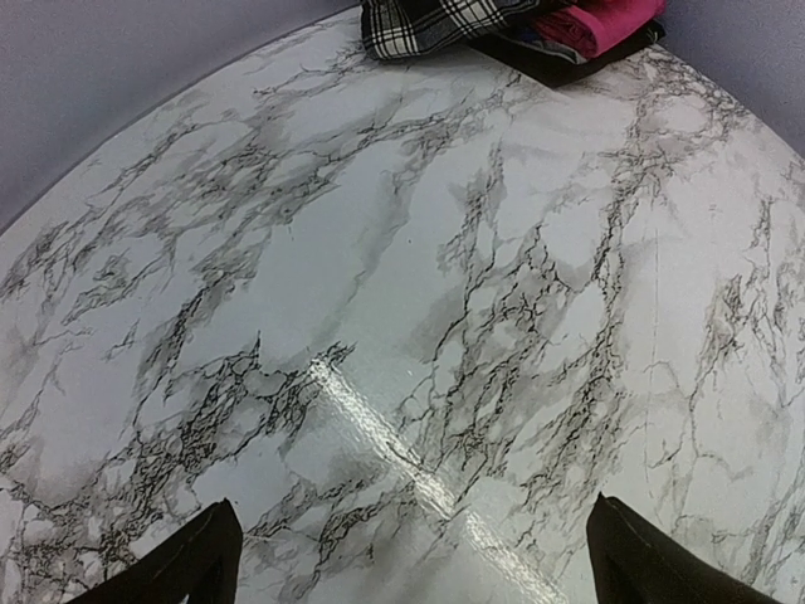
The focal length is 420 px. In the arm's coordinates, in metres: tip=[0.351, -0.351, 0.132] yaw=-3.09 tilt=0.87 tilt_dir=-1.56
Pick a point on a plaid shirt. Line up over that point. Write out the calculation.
Plaid shirt: pixel (398, 28)
Going straight down, the gripper lands at: (403, 513)
Error right in the picture ≈ -0.005 m
Error up in the picture ≈ 0.371 m
Picture right, in the arm's axes = (cos(yaw), sin(yaw)) = (cos(-3.09), sin(-3.09)) = (-0.999, -0.052)
Picture up, in the arm's axes = (-sin(yaw), cos(yaw)) = (0.052, -0.999)
Move = error right × picture right + error up × picture up = -0.005 × (-0.999, -0.052) + 0.371 × (0.052, -0.999) = (0.024, -0.370) m
Target = tip + move = (0.351, -0.351) + (0.024, -0.370) = (0.375, -0.721) m
Distance to move = √(0.024² + (-0.370)²) = 0.371 m
Lined up before the move (within 0.02 m)? 0.371 ≥ 0.02, so no
